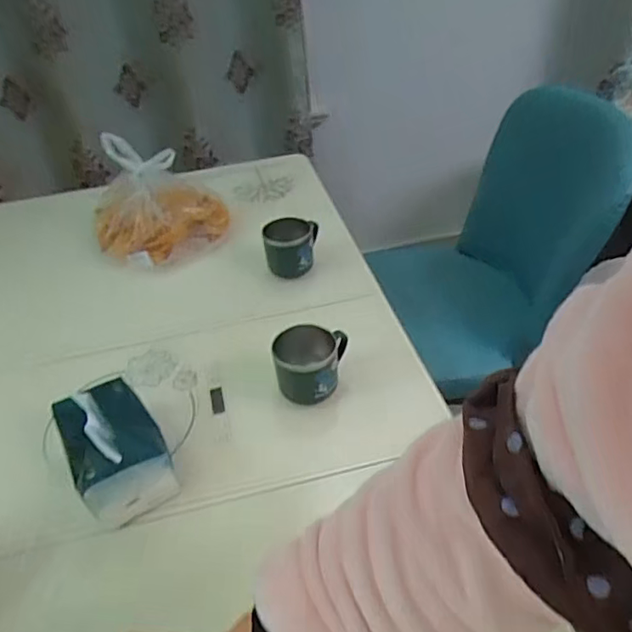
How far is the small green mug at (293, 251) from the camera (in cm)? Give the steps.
Endpoints: (290, 217), (290, 279)
Real size: about 10.3 cm
Apparent size = 279 - 217 = 62 px
Focal length: about 570 px
Distance from the camera = focal length * real size / apparent size = 570 * 10.3 / 62 = 94.7 cm
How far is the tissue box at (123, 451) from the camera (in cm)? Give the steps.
Endpoints: (89, 388), (141, 514)
Real size: about 15.6 cm
Apparent size = sqrt((141 - 89)^2 + (514 - 388)^2) = 136 px
Distance from the camera = focal length * real size / apparent size = 570 * 15.6 / 136 = 65.4 cm
